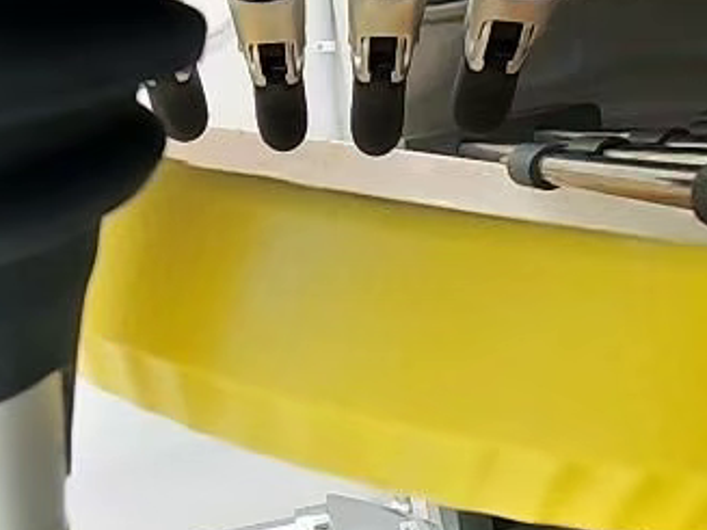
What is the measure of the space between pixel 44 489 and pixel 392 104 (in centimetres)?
12.7

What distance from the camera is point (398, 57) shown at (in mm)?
163

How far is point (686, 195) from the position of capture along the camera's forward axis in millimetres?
142

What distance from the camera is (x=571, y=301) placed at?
0.11 meters

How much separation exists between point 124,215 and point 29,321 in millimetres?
60

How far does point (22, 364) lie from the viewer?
7.1cm

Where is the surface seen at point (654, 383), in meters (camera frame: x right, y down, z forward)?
(0.044, 0.018, 0.106)

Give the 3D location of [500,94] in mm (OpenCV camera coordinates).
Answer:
(35, -41, 166)

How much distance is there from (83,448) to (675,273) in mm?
517

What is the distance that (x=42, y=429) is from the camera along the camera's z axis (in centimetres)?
8.0

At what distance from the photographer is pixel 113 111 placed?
0.06 meters

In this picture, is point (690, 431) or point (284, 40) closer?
point (690, 431)

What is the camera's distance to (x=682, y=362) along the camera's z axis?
0.346 ft

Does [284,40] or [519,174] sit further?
[519,174]

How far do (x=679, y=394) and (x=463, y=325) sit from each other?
0.03 metres

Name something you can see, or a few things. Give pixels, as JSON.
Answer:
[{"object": "plate", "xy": [545, 388]}]

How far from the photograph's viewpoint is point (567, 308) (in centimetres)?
10.9
